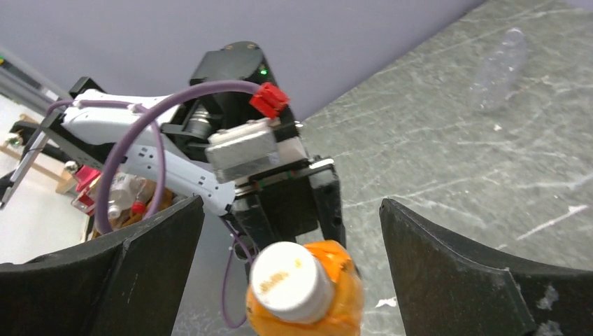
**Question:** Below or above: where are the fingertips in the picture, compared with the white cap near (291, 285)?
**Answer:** Above

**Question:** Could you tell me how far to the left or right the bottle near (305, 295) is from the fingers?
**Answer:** 0.7 cm right

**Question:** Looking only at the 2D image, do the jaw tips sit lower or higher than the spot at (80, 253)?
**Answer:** Higher

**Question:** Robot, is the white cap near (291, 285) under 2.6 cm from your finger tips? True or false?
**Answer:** False

